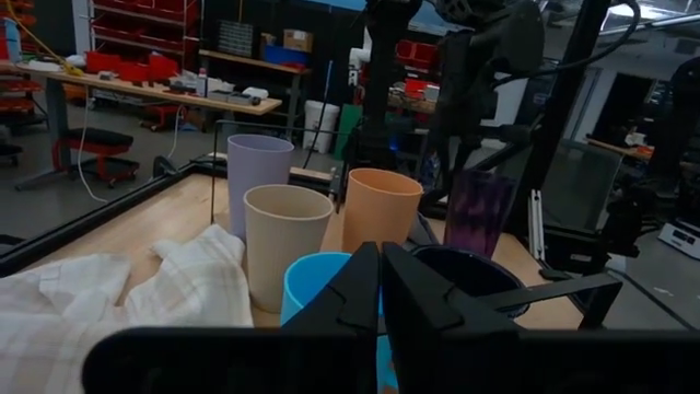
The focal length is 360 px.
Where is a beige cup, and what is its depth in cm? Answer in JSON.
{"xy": [288, 234], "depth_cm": 30.5}
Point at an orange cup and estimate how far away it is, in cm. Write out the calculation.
Location: (383, 197)
Edge pixels: (344, 208), (414, 217)
Size in pixels = √((414 - 344)² + (217 - 208)²) = 71 px
Real size ≈ 7.0 cm
Distance from the camera = focal length × real size / size in pixels = 360 × 7.0 / 71 = 35.5 cm
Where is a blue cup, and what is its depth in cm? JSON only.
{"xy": [312, 271], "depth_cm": 27.8}
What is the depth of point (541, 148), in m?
0.741
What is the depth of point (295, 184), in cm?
80.7
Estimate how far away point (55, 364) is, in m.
0.239
